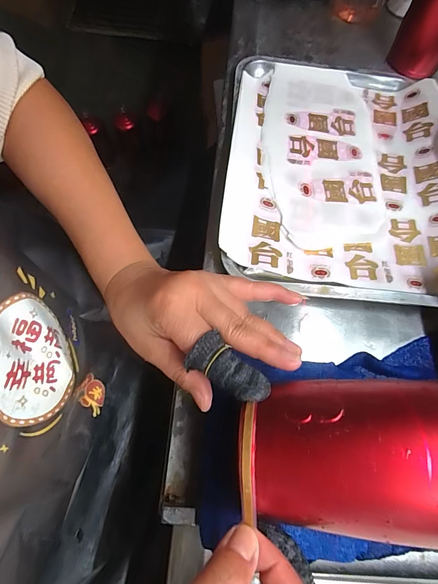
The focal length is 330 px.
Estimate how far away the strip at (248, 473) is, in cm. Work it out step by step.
Endpoints: (248, 402), (249, 526)
True size: about 6.8 cm
Size in pixels = sqrt((249 - 248)^2 + (526 - 402)^2) = 124 px
Depth = focal length * true size / size in pixels = 330 * 6.8 / 124 = 18.1 cm
